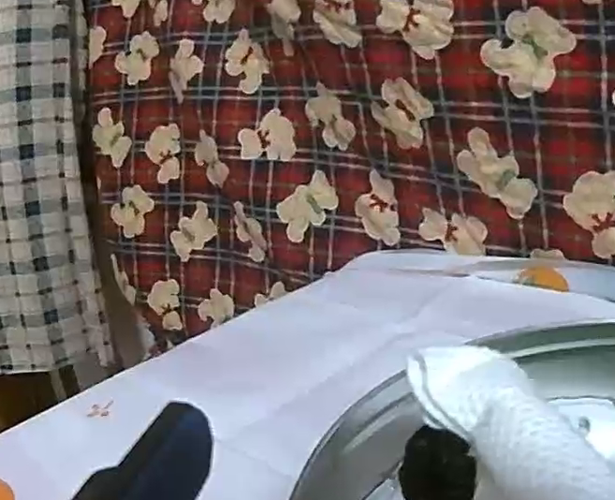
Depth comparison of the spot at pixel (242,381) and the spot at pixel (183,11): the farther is the spot at pixel (183,11).
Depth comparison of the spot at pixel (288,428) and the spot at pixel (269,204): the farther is the spot at pixel (269,204).
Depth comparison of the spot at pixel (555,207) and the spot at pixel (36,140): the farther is the spot at pixel (36,140).
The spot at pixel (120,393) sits 35.6cm from the camera.
